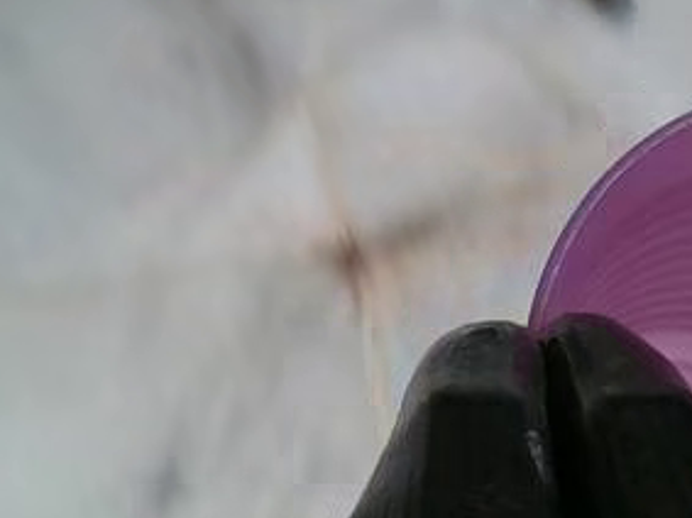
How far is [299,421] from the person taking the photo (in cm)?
76.5

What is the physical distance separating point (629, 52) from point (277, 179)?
318mm

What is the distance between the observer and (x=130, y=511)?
75.8 centimetres

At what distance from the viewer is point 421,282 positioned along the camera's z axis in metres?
0.795

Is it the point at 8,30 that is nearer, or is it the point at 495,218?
the point at 495,218

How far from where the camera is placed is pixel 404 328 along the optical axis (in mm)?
782

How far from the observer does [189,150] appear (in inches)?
34.40

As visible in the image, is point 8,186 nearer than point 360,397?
No

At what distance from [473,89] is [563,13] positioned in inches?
4.17

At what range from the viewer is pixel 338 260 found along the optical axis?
0.815 m

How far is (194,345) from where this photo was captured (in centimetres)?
80.9

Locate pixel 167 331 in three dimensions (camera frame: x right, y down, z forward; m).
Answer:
(-0.140, 0.059, 0.819)

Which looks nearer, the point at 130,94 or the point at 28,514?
the point at 28,514

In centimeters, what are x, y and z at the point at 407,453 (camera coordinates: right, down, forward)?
(0.4, 1.4, 6.9)

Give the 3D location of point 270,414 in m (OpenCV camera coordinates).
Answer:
(-0.056, 0.120, 0.772)

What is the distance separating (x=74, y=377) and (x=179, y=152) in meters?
0.207

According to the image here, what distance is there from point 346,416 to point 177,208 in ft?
0.771

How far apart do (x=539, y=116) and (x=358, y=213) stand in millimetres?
173

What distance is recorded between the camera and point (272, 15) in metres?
0.901

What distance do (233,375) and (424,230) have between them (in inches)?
7.48

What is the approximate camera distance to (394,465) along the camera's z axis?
0.226 ft
